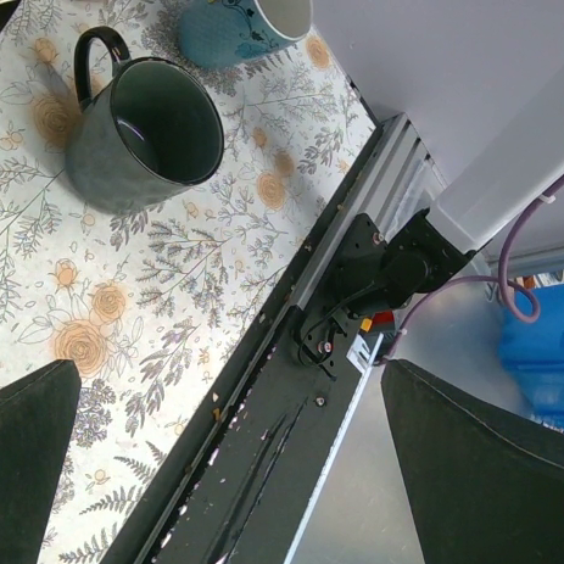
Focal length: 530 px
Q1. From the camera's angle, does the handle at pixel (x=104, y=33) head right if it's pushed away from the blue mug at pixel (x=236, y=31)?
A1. no

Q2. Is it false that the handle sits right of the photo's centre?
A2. yes

